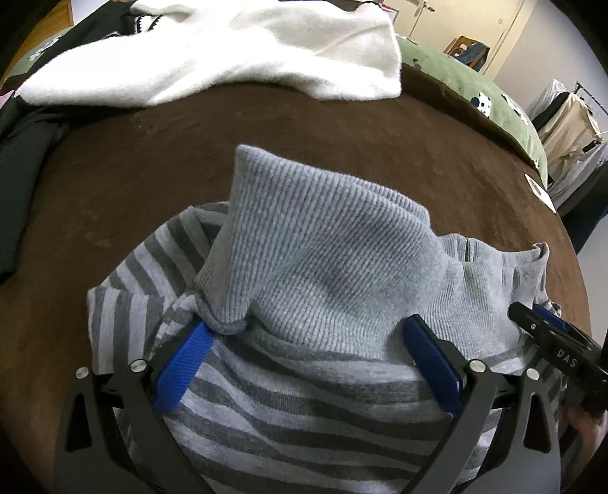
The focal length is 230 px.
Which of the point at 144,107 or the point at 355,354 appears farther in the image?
the point at 144,107

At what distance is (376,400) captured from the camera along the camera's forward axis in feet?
0.24

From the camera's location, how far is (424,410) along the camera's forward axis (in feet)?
0.21

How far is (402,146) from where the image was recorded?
250 mm

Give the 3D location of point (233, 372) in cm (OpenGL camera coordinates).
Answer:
(-3.4, -5.8, -9.7)

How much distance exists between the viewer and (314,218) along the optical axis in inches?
3.09

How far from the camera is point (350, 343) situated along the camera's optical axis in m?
0.09

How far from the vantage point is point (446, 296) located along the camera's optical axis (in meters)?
0.12

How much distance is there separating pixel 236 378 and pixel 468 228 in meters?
0.25

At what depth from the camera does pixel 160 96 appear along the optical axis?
0.20 m

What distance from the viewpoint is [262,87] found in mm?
254

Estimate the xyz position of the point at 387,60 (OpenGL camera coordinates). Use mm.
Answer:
(147, 337, -291)

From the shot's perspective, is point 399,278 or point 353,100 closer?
point 399,278

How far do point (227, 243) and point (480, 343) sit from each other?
14.5cm

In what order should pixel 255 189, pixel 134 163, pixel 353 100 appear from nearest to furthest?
pixel 255 189 → pixel 134 163 → pixel 353 100

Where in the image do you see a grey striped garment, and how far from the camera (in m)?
[304, 398], 0.087 m

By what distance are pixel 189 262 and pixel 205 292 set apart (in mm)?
28

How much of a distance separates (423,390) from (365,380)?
2.5cm
